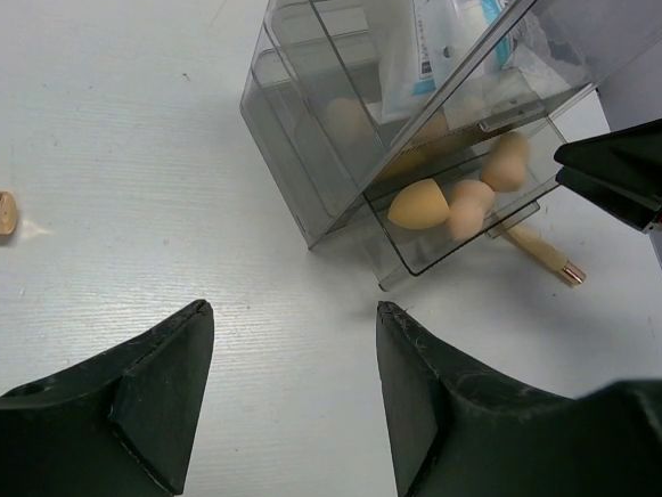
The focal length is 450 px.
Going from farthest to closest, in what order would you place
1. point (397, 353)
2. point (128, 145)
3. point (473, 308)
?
point (473, 308) → point (128, 145) → point (397, 353)

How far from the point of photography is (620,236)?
23.09 inches

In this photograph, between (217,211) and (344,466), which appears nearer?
(344,466)

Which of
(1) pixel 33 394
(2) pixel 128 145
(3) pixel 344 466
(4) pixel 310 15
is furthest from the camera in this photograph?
(2) pixel 128 145

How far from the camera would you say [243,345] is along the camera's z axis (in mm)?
370

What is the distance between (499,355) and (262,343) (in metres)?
0.243

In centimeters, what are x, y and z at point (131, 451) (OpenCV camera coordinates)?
(-3.7, 3.8, 8.0)

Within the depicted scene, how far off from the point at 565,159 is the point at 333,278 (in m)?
0.212

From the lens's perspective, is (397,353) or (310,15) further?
(310,15)

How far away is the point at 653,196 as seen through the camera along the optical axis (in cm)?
30.7

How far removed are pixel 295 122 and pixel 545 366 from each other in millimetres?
355

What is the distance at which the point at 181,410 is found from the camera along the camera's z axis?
0.110 metres

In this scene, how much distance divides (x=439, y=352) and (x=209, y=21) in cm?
48.7

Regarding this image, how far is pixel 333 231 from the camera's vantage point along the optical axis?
435 mm

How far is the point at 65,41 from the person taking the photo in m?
0.408

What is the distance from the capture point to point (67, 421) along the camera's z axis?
0.060 metres

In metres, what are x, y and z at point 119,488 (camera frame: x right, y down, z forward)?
(-0.038, 0.043, 0.076)

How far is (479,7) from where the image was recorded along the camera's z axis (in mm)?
327

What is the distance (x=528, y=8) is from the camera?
180 mm

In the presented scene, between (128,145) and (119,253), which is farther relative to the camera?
(128,145)

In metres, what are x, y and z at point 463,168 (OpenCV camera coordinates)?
(0.131, -0.080, 0.454)

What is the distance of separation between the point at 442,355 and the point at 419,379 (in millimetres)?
13

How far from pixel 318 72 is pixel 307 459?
0.298 meters
